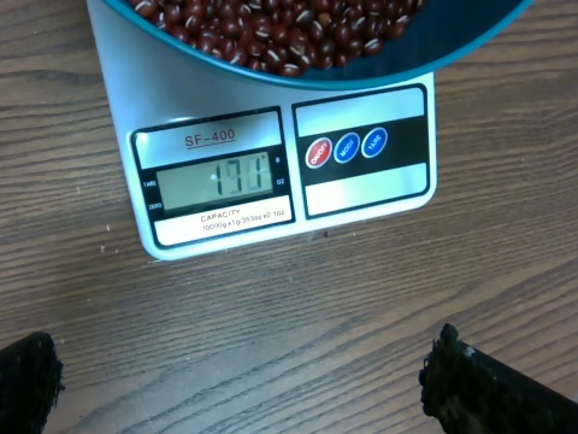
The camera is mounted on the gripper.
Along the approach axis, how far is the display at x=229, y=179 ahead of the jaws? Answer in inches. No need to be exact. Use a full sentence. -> The approach-axis offset between the TCP and the display at x=229, y=179 is 4 inches.
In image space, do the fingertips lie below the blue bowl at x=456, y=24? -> Yes.
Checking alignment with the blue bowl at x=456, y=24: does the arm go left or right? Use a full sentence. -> The blue bowl at x=456, y=24 is positioned to the gripper's right.
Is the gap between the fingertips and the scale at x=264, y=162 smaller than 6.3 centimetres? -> no
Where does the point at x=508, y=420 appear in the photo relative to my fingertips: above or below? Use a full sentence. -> The point at x=508, y=420 appears below the fingertips in the photo.
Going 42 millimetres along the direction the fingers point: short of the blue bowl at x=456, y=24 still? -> yes
